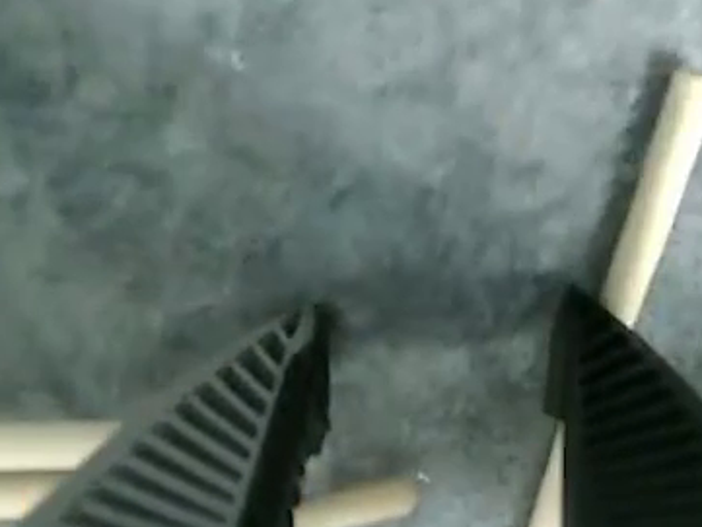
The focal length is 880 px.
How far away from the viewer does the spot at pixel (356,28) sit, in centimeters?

Around 9.8 centimeters.

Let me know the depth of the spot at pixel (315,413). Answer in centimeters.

Roughly 11.7 centimeters from the viewpoint.

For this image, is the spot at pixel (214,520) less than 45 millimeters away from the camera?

Nope.

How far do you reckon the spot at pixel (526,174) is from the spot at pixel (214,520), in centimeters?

Somewhere around 5.6 centimeters.

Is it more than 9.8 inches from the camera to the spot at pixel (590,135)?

Nope.

